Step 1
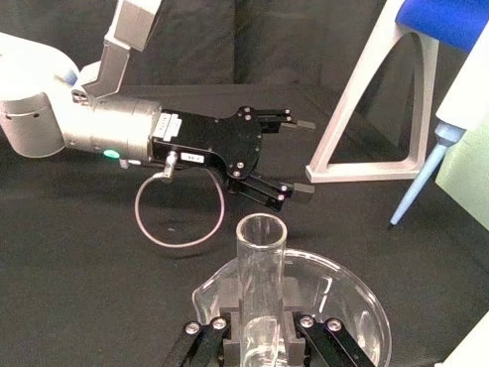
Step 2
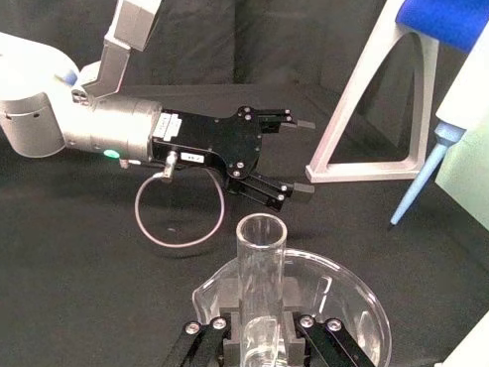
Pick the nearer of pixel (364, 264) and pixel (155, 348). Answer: Pixel (155, 348).
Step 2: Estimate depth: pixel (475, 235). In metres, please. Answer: ~0.455 m.
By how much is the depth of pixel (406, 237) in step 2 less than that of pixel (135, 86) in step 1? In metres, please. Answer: 0.300 m.
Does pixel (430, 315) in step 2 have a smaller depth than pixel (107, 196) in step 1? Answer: Yep.
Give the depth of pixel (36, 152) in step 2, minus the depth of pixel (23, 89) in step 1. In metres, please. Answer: 0.048 m.
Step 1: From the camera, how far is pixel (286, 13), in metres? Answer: ~0.737 m.
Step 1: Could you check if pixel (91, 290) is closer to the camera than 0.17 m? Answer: Nope.
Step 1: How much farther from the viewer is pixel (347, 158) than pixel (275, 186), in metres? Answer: ~0.234 m.
